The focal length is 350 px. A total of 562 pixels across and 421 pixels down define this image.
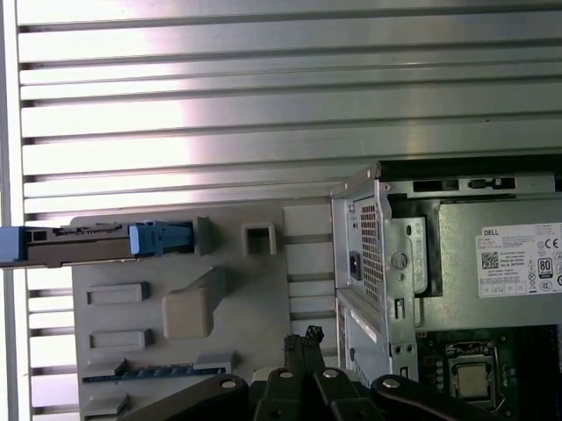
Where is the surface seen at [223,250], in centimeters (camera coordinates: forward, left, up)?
(35.4, 5.7, -3.6)

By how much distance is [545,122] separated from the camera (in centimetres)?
36.9

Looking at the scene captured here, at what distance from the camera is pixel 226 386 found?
10.5 cm

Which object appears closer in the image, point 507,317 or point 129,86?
point 507,317

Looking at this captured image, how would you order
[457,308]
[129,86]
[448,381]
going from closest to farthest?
1. [457,308]
2. [448,381]
3. [129,86]

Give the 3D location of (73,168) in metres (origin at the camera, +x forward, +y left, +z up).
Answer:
(0.360, 0.216, 0.049)

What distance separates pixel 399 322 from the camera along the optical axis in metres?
0.19

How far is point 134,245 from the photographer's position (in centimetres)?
19.7

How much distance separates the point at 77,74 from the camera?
1.192 feet

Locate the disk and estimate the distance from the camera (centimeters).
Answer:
(80, 245), 20.5 centimeters

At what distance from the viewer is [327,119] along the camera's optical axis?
0.37m

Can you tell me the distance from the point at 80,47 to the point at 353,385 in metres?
0.42

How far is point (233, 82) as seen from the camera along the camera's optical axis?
0.36 metres

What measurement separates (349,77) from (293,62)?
6.2 centimetres

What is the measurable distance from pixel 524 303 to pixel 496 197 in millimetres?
66

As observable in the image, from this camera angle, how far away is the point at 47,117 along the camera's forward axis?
0.36m

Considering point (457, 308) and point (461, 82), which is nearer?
point (457, 308)

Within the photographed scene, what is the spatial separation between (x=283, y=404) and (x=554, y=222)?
0.680 ft
